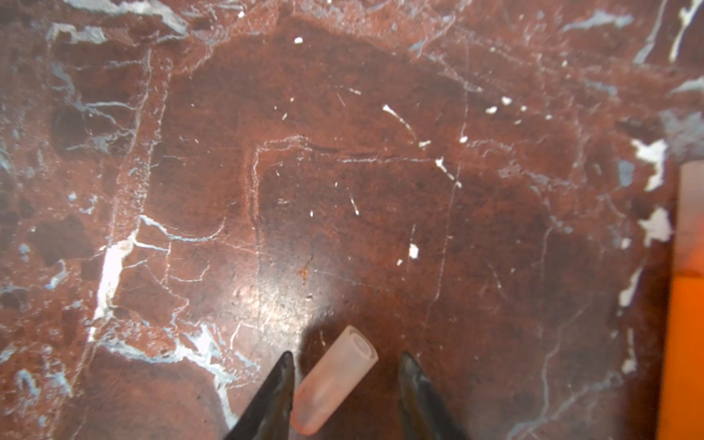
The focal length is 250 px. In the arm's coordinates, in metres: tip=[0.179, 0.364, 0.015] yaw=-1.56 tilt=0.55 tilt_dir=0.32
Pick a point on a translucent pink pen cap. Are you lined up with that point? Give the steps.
Translucent pink pen cap: at (334, 380)
Where the gripper would land: (340, 363)
Error right in the image ≈ -0.001 m
Error up in the image ≈ -0.004 m
Image right, in the arm's axes = (cos(yaw), sin(yaw)) = (cos(-1.56), sin(-1.56)) = (0.011, -1.000)
Image up, in the arm's axes = (-sin(yaw), cos(yaw)) = (1.000, 0.011)
Move = error right × image right + error up × image up = -0.001 × (0.011, -1.000) + (-0.004) × (1.000, 0.011) = (-0.004, 0.001) m
New position = tip + move = (0.179, 0.364) + (-0.004, 0.001) = (0.175, 0.365) m
Distance to move = √((-0.004)² + 0.001²) = 0.004 m
Lined up (within 0.02 m)? 0.004 < 0.02, so yes
